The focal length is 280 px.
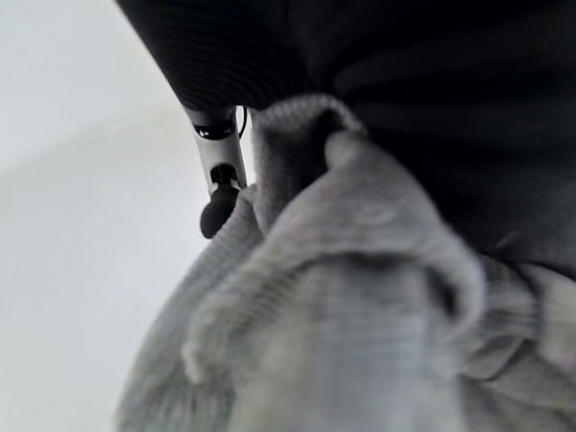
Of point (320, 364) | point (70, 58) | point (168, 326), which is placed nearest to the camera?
point (320, 364)

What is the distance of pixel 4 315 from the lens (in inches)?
22.35

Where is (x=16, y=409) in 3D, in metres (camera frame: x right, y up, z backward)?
(-0.558, -0.358, -0.555)

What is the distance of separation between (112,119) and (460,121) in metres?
0.826

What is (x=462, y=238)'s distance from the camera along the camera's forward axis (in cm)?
8.2

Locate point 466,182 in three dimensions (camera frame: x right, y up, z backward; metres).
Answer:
(0.043, 0.012, -0.070)

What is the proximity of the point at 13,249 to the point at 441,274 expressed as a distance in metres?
0.819

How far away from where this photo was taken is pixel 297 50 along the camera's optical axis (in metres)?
0.073

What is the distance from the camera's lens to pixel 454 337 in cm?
6.7

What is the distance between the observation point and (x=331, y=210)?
67 mm

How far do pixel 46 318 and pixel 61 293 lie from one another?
55 millimetres

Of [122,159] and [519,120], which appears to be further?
[122,159]

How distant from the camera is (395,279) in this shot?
6.1cm

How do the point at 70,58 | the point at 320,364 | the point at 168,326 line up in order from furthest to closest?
the point at 70,58, the point at 168,326, the point at 320,364

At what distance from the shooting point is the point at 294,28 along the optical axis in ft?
0.216

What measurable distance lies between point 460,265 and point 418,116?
0.036 metres

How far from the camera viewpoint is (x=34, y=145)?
0.630 metres

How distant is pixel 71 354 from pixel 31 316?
11.2 cm

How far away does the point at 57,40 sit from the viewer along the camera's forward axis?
23.90 inches

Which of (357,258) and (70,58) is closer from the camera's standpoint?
(357,258)

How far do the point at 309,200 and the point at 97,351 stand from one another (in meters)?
0.744

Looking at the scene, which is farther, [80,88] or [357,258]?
[80,88]

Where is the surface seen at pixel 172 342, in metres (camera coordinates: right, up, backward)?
(-0.031, -0.028, -0.072)
